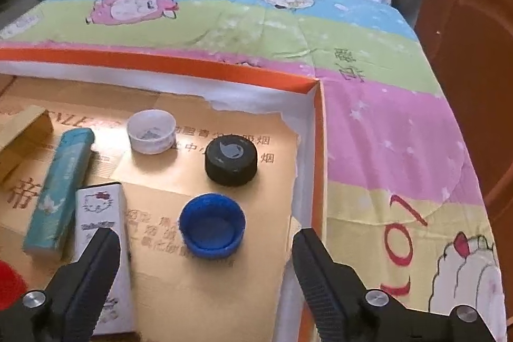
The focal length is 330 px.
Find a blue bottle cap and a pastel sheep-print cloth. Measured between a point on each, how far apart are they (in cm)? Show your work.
Blue bottle cap: at (213, 221), depth ≈ 15.3 cm
Pastel sheep-print cloth: at (406, 221), depth ≈ 16.5 cm
Gap across the image ≈ 11.6 cm
Depth gap = 16.5 - 15.3 = 1.2 cm
Distance = √(gap across the image² + depth gap²) = √(11.6² + 1.2²) = 11.7 cm
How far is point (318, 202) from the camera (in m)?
0.14
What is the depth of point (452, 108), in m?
0.58
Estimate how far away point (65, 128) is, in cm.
21.3
